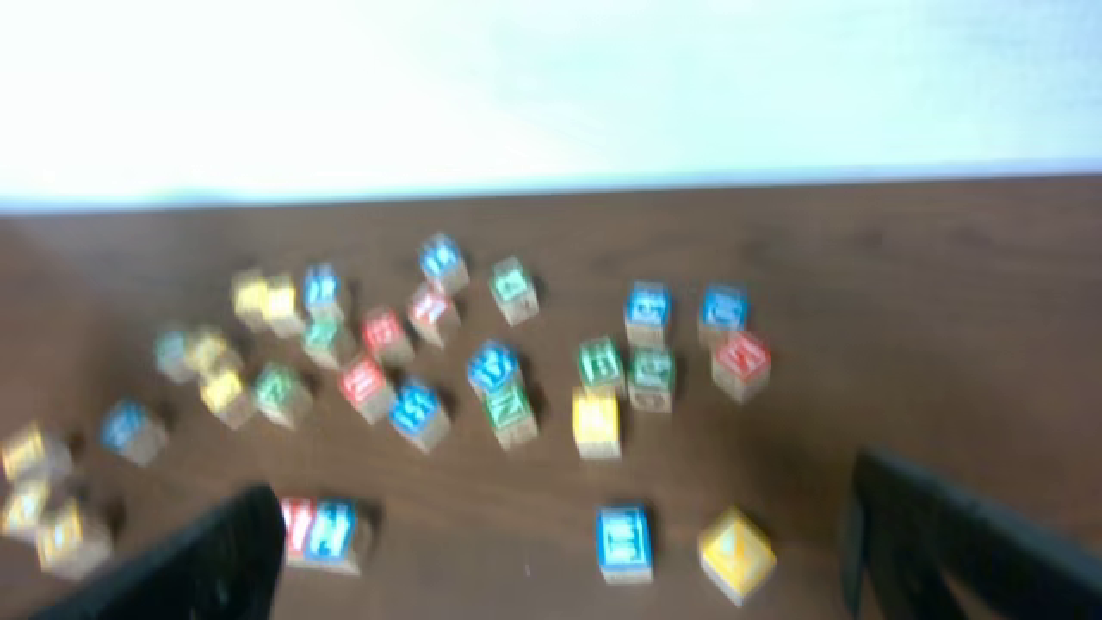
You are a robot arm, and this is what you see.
Query: Of two statements, 'the blue block near column 725, row 309 is left of the centre' and 'the blue block near column 725, row 309 is right of the centre', which is true, the second or the first?
Result: the second
Query: Were the photo printed and hung upside down on a wall, which of the yellow block near column 594, row 405 or the blue block near column 725, row 309 would be seen nearer the ceiling?
Result: the yellow block
Query: Turn this picture through a half turn: is the blue block near column 725, row 309 then on the right or left of it?
Result: left
Query: If you crop this photo a little at a time from the top edge, which of the yellow block near column 594, row 405 or the blue block near column 725, row 309 gets cut off first?
Result: the blue block
